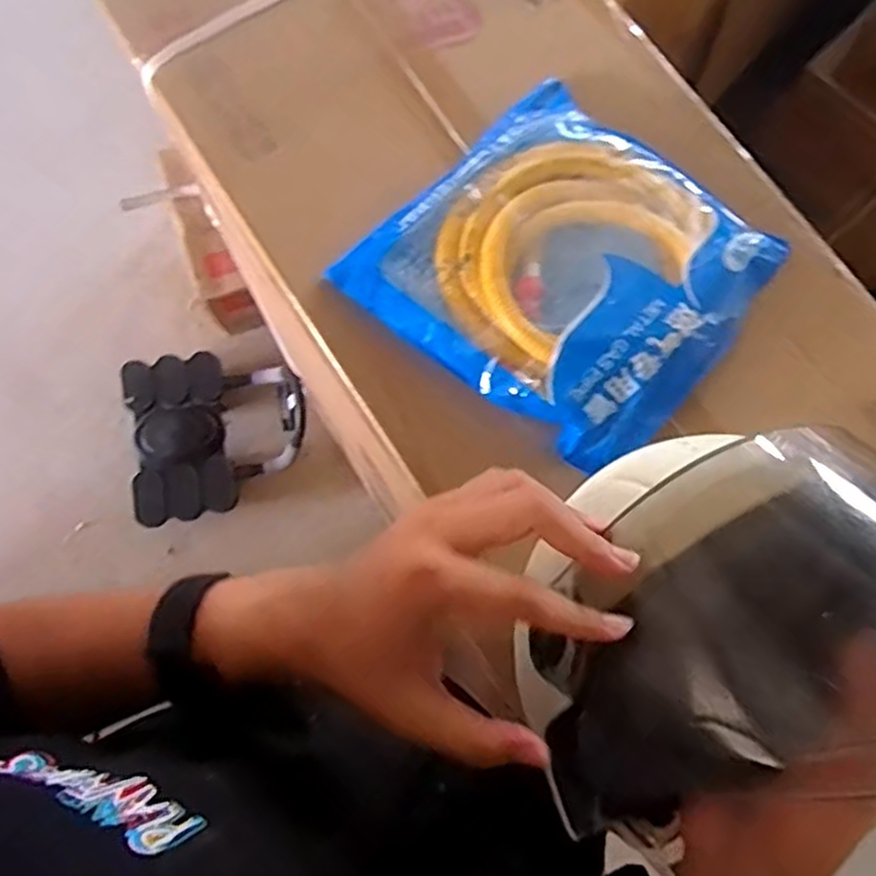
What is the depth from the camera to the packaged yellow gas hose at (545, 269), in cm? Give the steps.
Opposite edges: (439, 178), (707, 375)
Real span across the view ≈ 27.2 cm
Apparent span = √((707 − 439)² + (375 − 178)²) = 333 px
Focal length ≈ 720 px
Distance from the camera = focal length × real span / apparent span = 720 × 27.2 / 333 = 58.8 cm
